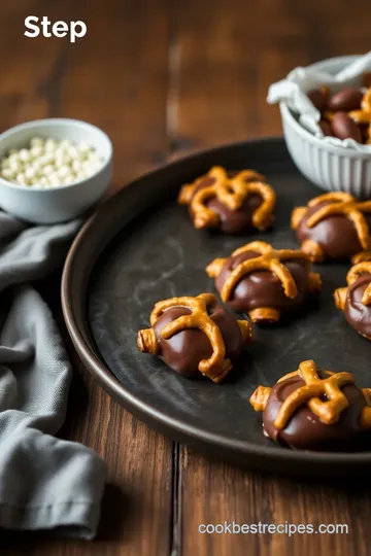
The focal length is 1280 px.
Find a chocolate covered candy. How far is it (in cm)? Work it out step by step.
Position in the image: (195, 337)
Edges: (139, 331), (243, 346)
Size in pixels = √((243 − 139)² + (346 − 331)²) = 105 px
True size ≈ 4.1 cm
Depth = focal length × true size ÷ size in pixels = 1280 × 4.1 ÷ 105 = 50.0 cm
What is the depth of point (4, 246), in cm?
57.2
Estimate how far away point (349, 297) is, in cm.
51.7
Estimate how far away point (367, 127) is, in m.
0.56
